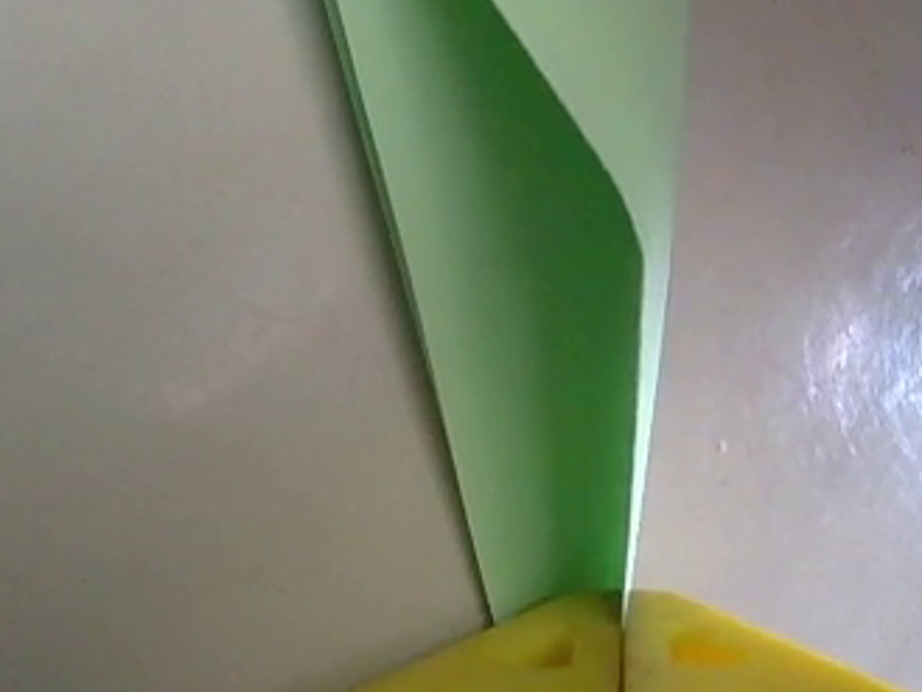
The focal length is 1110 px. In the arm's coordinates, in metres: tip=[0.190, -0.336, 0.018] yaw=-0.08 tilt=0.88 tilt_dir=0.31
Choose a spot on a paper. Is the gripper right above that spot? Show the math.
Paper: at (519, 135)
Where the gripper would land: (588, 639)
Gap right in the picture ≈ -0.010 m
Gap up in the picture ≈ 0.044 m
Picture right, in the arm's axes = (cos(yaw), sin(yaw)) = (cos(-0.08), sin(-0.08)) = (0.997, -0.080)
Picture up, in the arm's axes = (-sin(yaw), cos(yaw)) = (0.080, 0.997)
Move = gap right * picture right + gap up * picture up = -0.010 * (0.997, -0.080) + 0.044 * (0.080, 0.997) = (-0.006, 0.045) m
New position = tip + move = (0.190, -0.336) + (-0.006, 0.045) = (0.184, -0.291) m
Distance to move = sqrt((-0.006)^2 + 0.045^2) = 0.045 m
Lined up (within 0.02 m)? 0.045 >= 0.02, so no
